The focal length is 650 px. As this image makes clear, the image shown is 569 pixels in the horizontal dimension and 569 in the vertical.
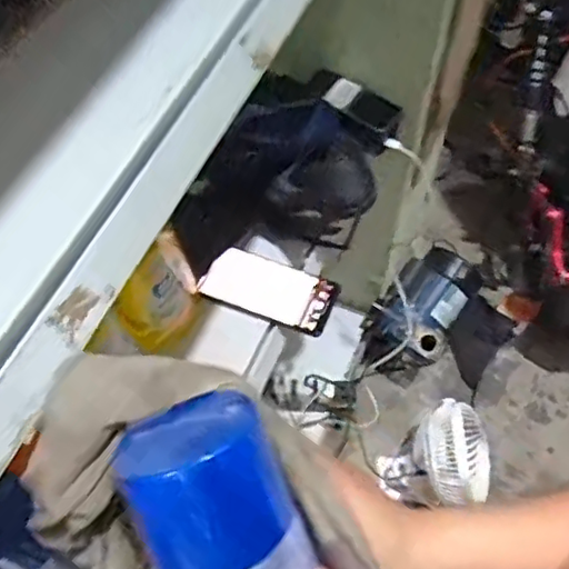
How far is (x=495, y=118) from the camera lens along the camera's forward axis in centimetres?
136.1

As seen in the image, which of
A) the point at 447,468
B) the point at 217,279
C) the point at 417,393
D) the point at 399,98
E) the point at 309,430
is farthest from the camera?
the point at 417,393

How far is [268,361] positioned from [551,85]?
108.6 centimetres

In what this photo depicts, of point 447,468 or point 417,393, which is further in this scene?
point 417,393

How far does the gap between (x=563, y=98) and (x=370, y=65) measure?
860 millimetres

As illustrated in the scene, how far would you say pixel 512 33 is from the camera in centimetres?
112.9

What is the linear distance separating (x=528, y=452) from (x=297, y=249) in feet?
2.509

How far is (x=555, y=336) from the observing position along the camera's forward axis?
1.385 metres

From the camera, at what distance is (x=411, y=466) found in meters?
1.153

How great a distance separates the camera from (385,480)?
1.219m

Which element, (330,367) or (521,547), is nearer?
(521,547)

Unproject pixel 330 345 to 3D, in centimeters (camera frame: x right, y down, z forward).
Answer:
(8.9, 11.8, 126.6)

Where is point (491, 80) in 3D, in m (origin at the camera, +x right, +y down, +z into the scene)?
(0.397, -0.391, 1.263)

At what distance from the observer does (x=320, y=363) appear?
4.170ft

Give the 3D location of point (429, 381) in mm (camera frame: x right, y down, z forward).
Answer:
(298, 200, 1342)

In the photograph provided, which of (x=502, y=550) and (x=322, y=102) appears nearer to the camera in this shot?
(x=502, y=550)

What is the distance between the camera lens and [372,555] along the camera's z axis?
0.294 m

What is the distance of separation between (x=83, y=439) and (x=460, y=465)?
34.21 inches

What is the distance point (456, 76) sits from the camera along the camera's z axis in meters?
0.880

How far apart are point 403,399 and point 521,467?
25.4cm

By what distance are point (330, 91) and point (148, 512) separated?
0.685 m

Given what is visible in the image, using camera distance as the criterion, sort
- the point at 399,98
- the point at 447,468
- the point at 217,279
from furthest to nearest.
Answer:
the point at 447,468 > the point at 399,98 > the point at 217,279

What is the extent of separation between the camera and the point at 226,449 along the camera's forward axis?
263 mm
